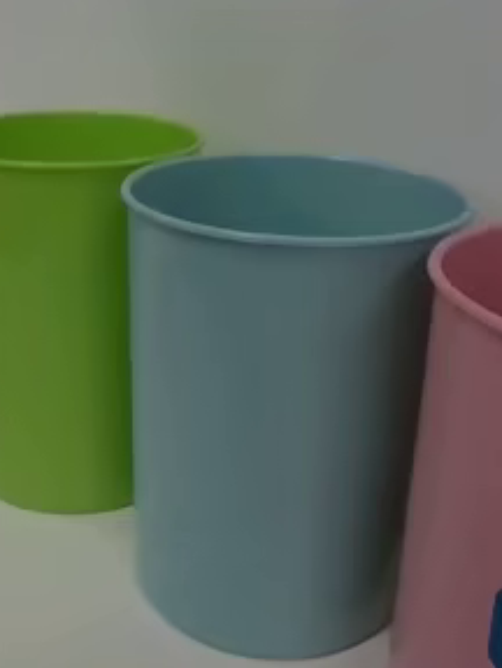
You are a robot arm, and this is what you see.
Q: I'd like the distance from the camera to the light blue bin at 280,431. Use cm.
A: 40.7
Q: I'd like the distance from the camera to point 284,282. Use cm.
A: 37.6
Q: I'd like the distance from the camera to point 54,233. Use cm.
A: 48.6
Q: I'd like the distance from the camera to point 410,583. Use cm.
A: 38.0
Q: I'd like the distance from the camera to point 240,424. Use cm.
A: 40.9
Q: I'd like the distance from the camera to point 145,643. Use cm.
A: 46.3
